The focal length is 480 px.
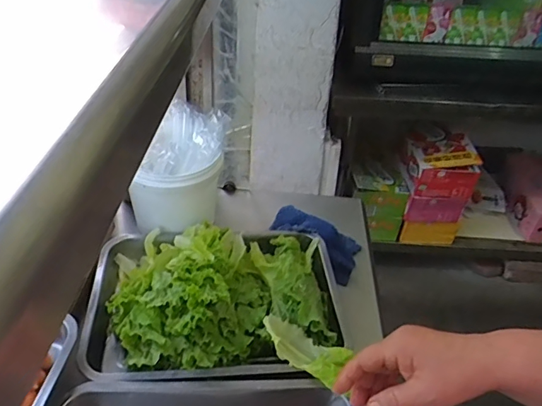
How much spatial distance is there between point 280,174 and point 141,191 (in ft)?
2.648

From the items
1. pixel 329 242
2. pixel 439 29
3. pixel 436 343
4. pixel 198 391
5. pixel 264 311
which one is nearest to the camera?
pixel 436 343

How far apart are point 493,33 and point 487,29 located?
0.041 metres

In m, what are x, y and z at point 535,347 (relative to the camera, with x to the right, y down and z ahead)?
(0.220, 0.120, 0.397)

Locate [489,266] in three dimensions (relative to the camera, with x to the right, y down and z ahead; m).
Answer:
(0.906, 0.263, 1.980)

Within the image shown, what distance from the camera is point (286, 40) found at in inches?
47.94

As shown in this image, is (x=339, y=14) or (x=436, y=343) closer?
(x=436, y=343)

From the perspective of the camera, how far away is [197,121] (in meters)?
0.778

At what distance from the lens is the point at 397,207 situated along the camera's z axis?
1.776 m

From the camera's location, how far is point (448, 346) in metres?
0.403

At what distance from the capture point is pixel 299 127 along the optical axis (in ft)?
4.655

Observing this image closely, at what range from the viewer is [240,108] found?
2.729ft

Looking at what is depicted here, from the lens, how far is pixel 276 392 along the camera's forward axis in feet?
1.883

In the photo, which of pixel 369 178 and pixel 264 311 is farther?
pixel 369 178

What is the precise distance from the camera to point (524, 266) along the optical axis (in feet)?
6.440

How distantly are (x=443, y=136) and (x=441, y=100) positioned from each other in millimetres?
388

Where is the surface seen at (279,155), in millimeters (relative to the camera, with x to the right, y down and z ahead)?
(27, -146, 1456)

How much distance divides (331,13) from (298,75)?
181mm

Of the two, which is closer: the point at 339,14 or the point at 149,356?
the point at 149,356

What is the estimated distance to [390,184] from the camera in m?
1.758

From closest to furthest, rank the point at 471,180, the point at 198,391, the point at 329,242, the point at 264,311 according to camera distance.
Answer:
the point at 198,391
the point at 264,311
the point at 329,242
the point at 471,180

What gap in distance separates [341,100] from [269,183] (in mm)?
332

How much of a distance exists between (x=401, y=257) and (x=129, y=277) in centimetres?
142.9
